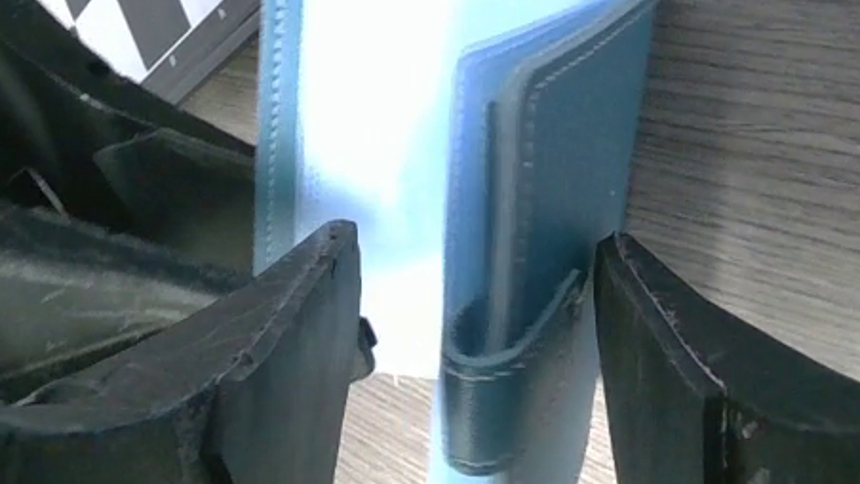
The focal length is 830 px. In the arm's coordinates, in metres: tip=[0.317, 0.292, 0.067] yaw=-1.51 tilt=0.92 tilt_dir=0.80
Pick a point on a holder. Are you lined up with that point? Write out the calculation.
Holder: at (566, 172)
Spot straight below the gripper: (628, 187)
Gap right in the picture ≈ 0.016 m, after correcting for the viewing angle (in raw pixels, the point is left of the landing spot)
Gap up in the picture ≈ 0.017 m
Picture right, in the arm's axes = (cos(yaw), sin(yaw)) = (cos(-1.51), sin(-1.51)) = (0.061, -0.998)
Picture up, in the arm's axes = (-sin(yaw), cos(yaw)) = (0.998, 0.061)
Move = gap right × picture right + gap up × picture up = 0.016 × (0.061, -0.998) + 0.017 × (0.998, 0.061) = (0.018, -0.015) m
Target = tip + move = (0.317, 0.292) + (0.018, -0.015) = (0.335, 0.277) m
Distance to move = √(0.018² + (-0.015)²) = 0.023 m
Lined up (within 0.02 m)? 0.023 ≥ 0.02, so no
